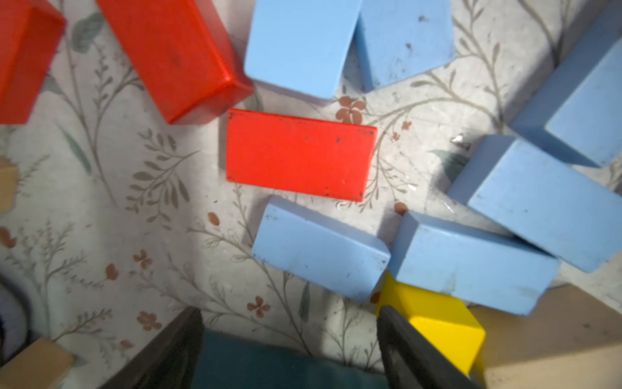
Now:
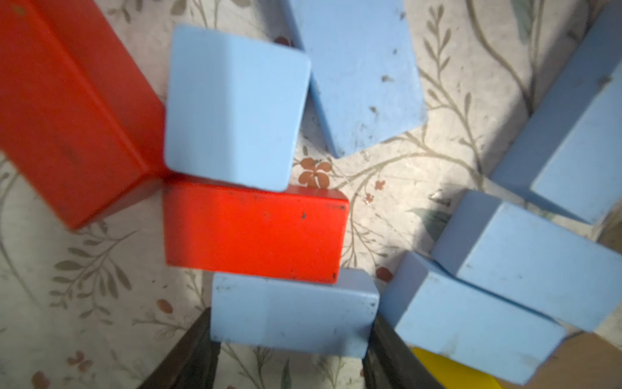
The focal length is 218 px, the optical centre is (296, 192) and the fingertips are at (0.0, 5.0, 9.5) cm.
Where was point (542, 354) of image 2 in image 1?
[541, 286]
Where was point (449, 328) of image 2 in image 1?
[447, 268]
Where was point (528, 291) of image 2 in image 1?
[532, 226]
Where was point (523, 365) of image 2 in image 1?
[523, 297]
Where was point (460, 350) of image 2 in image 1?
[459, 288]
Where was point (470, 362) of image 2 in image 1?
[470, 298]
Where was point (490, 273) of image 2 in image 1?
[498, 204]
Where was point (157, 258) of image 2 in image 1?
[211, 176]
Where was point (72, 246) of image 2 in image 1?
[147, 160]
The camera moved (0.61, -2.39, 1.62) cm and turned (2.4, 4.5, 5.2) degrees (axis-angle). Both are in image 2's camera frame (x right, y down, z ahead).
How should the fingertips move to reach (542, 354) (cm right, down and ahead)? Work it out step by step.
Match in image 1: (541, 286)
Lens distortion: small
With the camera's turn undone = (541, 286) rotated by (-2.4, -4.5, -5.2) degrees = (516, 268)
Parallax in y = 268 - 354 = -86 px
Pixels from centre = 268 - 192 = 76 px
Depth = (focal length * move down - pixels from centre * move ahead) / parallax = (218 * (-2.39) - 76 * 1.62) / (-86) = (-521.02 - 123.12) / (-86) = -644.14 / (-86) = 7.5 cm
Right of the camera ≈ 8.5 cm
Down from the camera ≈ 5.2 cm
From the fingertips = (right, down, depth) - fingertips = (8.5, 5.2, 7.5) - (0.0, 5.0, 9.5) = (8.5, 0.2, -2.0) cm
Is that point where the fingertips would close? no
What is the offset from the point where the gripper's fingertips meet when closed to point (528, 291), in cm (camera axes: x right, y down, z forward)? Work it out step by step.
Match in image 1: (532, 226)
Lens distortion: small
With the camera's turn undone = (532, 226) rotated by (-2.4, -4.5, -5.2) degrees = (501, 213)
Parallax in y = 213 - 291 = -78 px
Pixels from centre = 213 - 192 = 21 px
Depth = (focal length * move down - pixels from centre * move ahead) / parallax = (218 * (-2.39) - 21 * 1.62) / (-78) = (-521.02 - 34.02) / (-78) = -555.04 / (-78) = 7.1 cm
Right of the camera ≈ 7.6 cm
Down from the camera ≈ 3.0 cm
From the fingertips = (right, down, depth) - fingertips = (7.6, 3.0, 7.1) - (0.0, 5.0, 9.5) = (7.6, -2.0, -2.4) cm
Is that point where the fingertips would close? no
